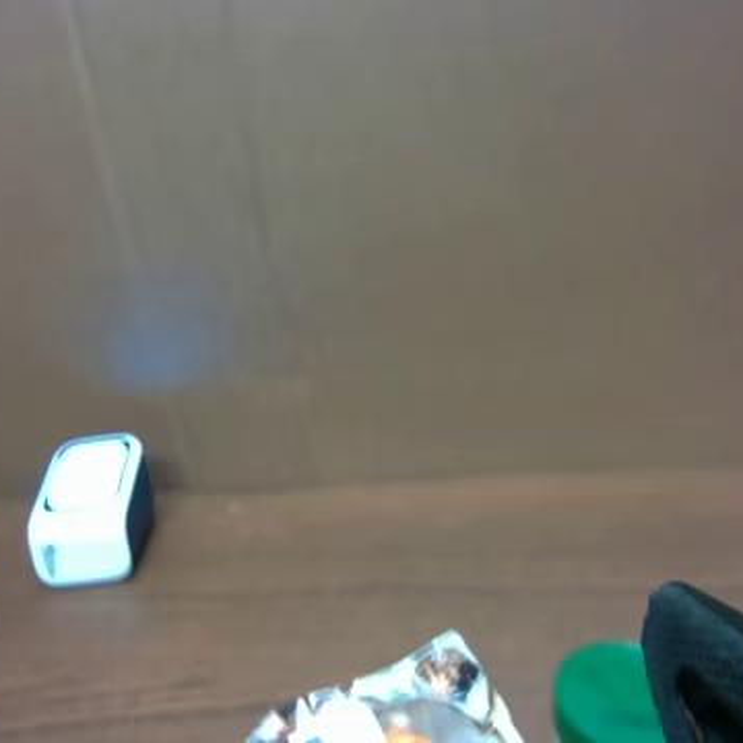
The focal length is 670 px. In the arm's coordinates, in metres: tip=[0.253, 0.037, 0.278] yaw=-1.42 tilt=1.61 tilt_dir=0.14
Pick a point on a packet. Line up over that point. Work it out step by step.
Packet: pixel (422, 702)
Spot straight below the gripper: below the picture
Offset right in the picture ≈ 0.012 m
Offset up in the picture ≈ 0.213 m
Picture right, in the arm's axes = (cos(yaw), sin(yaw)) = (cos(-1.42), sin(-1.42)) = (0.150, -0.989)
Picture up, in the arm's axes = (-sin(yaw), cos(yaw)) = (0.989, 0.150)
Move = offset right · picture right + offset up · picture up = 0.012 · (0.150, -0.989) + 0.213 · (0.989, 0.150) = (0.212, 0.020) m
Target = tip + move = (0.253, 0.037) + (0.212, 0.020) = (0.465, 0.057) m
Distance to move = √(0.212² + 0.020²) = 0.213 m
Lined up to begin with (within 0.02 m)? 0.213 ≥ 0.02, so no
